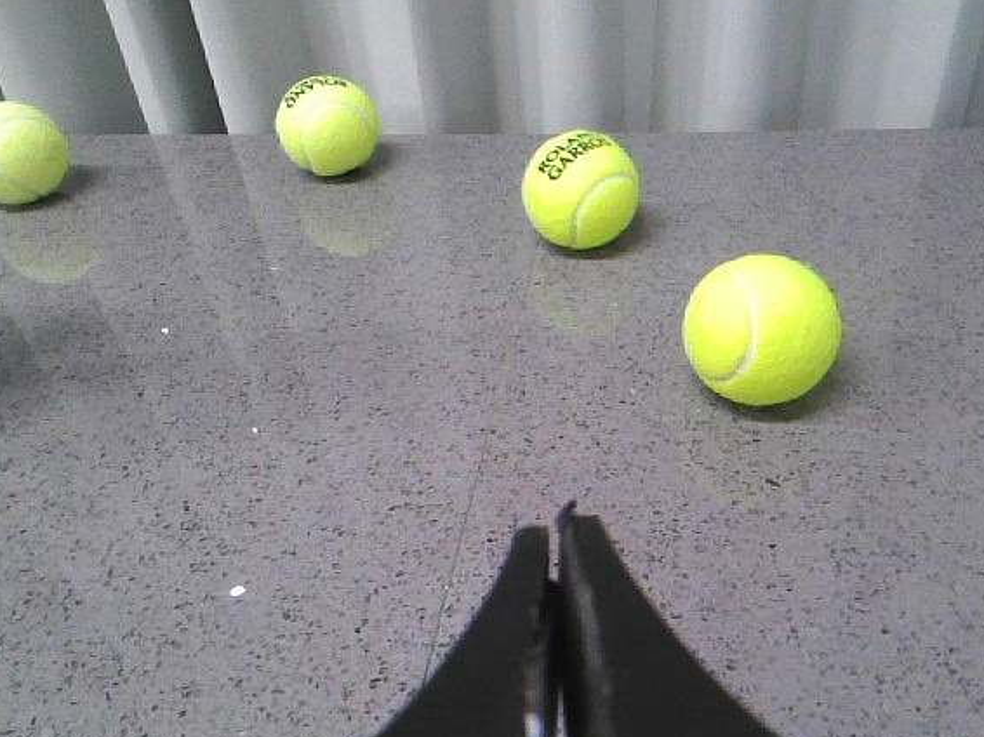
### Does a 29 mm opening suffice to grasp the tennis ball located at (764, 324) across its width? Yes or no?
no

